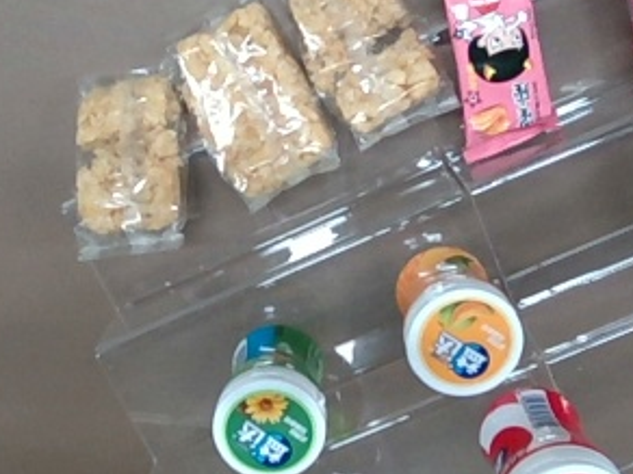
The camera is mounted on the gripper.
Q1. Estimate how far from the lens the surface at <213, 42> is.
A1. 50.4 centimeters

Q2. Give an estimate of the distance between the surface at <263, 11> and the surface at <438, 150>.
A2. 14.1 centimeters

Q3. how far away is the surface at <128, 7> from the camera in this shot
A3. 52.3 centimeters

